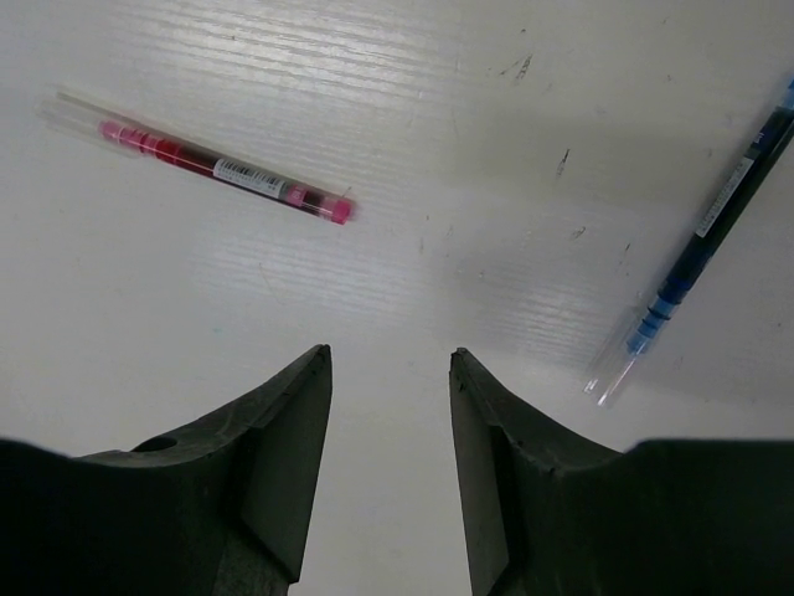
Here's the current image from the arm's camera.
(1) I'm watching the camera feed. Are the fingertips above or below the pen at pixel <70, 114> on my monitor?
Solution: below
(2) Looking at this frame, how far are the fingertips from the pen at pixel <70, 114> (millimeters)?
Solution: around 185 millimetres
